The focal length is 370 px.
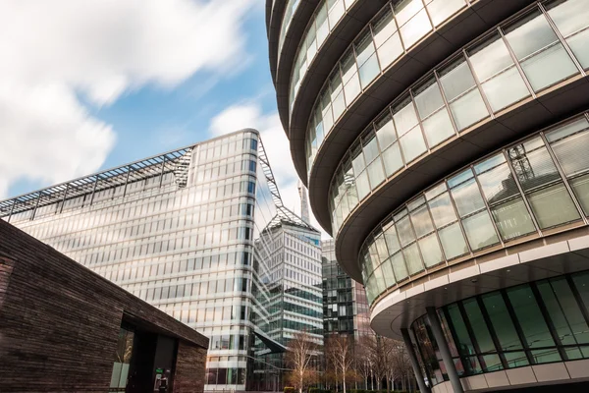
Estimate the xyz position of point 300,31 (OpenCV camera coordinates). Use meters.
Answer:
(0.34, -8.87, 20.20)

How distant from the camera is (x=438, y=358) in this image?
16.6 m

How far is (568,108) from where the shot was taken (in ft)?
34.6

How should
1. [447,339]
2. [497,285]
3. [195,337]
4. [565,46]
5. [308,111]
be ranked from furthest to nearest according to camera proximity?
1. [195,337]
2. [308,111]
3. [447,339]
4. [497,285]
5. [565,46]

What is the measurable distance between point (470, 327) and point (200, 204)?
59467 mm

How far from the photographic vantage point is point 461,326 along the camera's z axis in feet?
47.6

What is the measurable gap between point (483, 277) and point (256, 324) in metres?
56.0

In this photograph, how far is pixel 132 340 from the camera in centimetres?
2327

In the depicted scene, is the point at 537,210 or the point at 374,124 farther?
the point at 374,124

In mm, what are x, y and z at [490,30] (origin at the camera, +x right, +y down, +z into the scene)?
(6262, -5289, 11969)

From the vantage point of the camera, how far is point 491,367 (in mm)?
13227

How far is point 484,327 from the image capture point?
1362 centimetres

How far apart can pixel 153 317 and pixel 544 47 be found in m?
22.9

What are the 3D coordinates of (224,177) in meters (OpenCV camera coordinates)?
(-12.73, -3.47, 67.88)

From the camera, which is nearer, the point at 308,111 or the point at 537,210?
the point at 537,210

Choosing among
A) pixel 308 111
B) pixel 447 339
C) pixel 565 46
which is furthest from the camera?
pixel 308 111

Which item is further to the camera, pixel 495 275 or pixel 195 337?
pixel 195 337

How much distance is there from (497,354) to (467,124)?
26.4 ft

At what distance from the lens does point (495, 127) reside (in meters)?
11.3

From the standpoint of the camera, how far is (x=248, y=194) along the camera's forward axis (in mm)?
65312

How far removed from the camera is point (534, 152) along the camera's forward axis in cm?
1108

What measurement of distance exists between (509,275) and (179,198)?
67.1 m

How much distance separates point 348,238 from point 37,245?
13.1m
